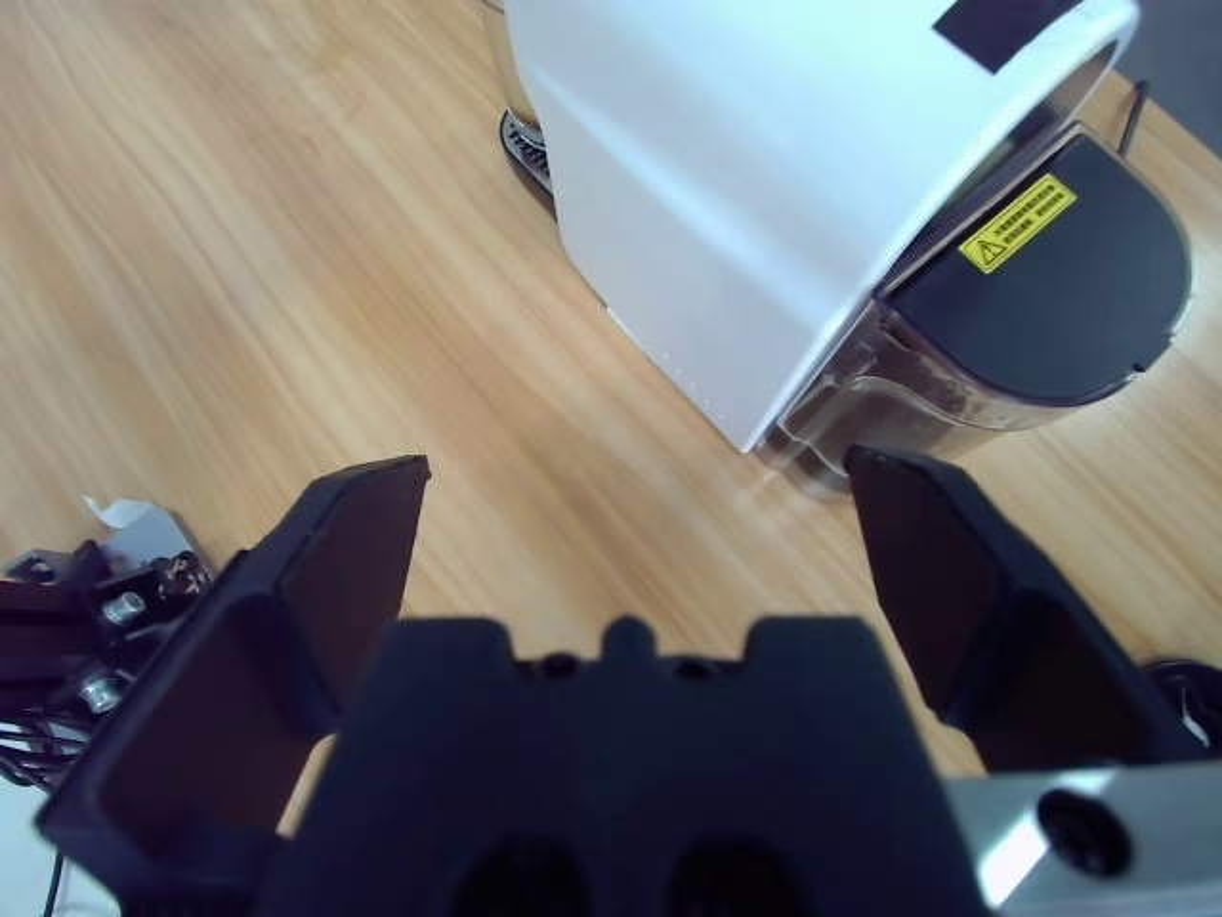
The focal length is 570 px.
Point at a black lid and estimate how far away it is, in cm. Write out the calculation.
Position in the image: (1051, 319)
Opposite edges: (990, 212), (1130, 373)
Size in pixels = sqrt((1130 - 990)^2 + (373 - 212)^2) = 213 px
Physical size ≈ 6.5 cm
Depth = focal length * physical size / size in pixels = 570 * 6.5 / 213 = 17.4 cm
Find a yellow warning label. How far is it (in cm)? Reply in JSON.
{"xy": [1033, 211], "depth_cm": 18.0}
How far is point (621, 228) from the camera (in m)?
0.270
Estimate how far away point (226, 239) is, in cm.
36.8
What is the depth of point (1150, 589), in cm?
32.1
